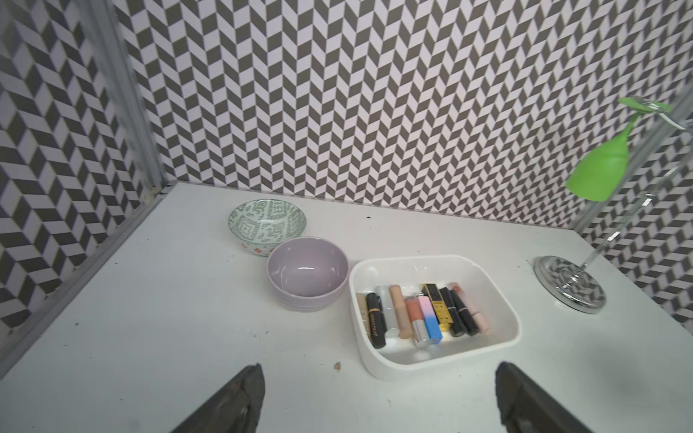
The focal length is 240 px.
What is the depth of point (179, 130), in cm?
49.8
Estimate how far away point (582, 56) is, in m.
0.512
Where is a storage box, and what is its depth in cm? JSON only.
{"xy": [453, 271], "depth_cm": 44.6}
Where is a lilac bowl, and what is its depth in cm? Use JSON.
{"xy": [306, 263], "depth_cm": 41.8}
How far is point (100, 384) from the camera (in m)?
0.261
